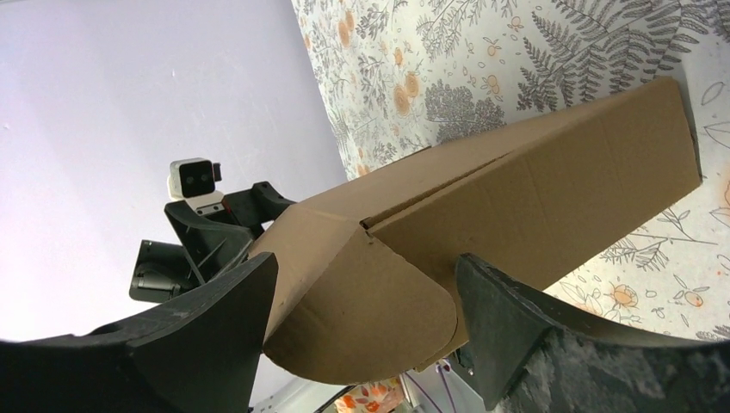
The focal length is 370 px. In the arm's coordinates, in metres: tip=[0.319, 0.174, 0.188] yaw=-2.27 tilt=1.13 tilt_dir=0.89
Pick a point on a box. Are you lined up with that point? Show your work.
Box: at (530, 193)
Going straight down, the gripper lands at: (366, 256)
Offset right in the image ≈ 0.005 m
Offset up in the image ≈ 0.005 m
Image right, in the arm's axes = (cos(yaw), sin(yaw)) = (cos(-2.27), sin(-2.27)) = (-0.644, -0.765)
Image up, in the arm's axes = (-sin(yaw), cos(yaw)) = (0.765, -0.644)
Move = offset right * image right + offset up * image up = 0.005 * (-0.644, -0.765) + 0.005 * (0.765, -0.644) = (0.001, -0.007) m
New position = tip + move = (0.319, 0.174) + (0.001, -0.007) = (0.320, 0.167) m
Length of the move = sqrt(0.001^2 + (-0.007)^2) = 0.007 m
Lined up (within 0.02 m)? 0.007 < 0.02, so yes
